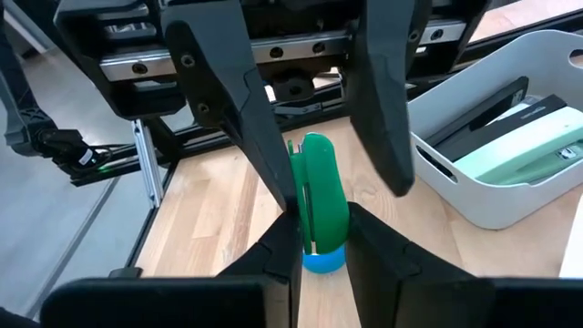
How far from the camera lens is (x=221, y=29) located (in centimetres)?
10.4

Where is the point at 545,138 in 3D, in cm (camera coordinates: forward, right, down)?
(26.0, 22.4, -2.4)

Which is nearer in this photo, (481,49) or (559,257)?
(559,257)

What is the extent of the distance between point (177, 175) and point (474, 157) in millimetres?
465

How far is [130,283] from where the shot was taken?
0.035 meters

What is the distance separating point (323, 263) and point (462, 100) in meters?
0.236

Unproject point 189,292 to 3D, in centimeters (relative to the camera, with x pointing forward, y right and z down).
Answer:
(3.5, -1.2, 1.5)

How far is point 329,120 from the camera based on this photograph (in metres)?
0.475

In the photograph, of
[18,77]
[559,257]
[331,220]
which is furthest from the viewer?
[18,77]

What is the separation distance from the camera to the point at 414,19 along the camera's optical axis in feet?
0.388

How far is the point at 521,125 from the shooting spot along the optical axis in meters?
0.291

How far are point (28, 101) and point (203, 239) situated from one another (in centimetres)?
46.6

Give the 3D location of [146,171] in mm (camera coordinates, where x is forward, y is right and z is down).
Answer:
(502, -251, 10)

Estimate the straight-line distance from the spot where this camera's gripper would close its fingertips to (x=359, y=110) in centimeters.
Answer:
4.6

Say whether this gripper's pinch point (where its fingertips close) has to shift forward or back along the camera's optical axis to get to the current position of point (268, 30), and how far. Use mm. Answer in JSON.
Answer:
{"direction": "forward", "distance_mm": 19}

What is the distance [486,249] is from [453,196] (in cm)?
5.5

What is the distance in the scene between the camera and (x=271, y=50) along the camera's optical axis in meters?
0.129

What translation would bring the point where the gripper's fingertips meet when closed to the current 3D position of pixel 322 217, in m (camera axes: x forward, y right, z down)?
(-0.019, -0.002, -0.003)

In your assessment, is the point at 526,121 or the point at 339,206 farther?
the point at 526,121

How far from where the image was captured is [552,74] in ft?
1.039

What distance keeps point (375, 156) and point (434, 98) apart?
254mm

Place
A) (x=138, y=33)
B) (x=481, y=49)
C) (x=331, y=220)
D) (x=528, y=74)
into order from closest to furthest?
(x=331, y=220)
(x=138, y=33)
(x=528, y=74)
(x=481, y=49)

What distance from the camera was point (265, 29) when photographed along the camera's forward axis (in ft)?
0.419

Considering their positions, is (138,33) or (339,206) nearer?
(339,206)

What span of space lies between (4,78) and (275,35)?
0.660 m

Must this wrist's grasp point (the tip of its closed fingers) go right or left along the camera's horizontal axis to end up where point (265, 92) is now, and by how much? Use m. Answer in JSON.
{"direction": "left", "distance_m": 0.020}

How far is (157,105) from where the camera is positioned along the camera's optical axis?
0.487ft
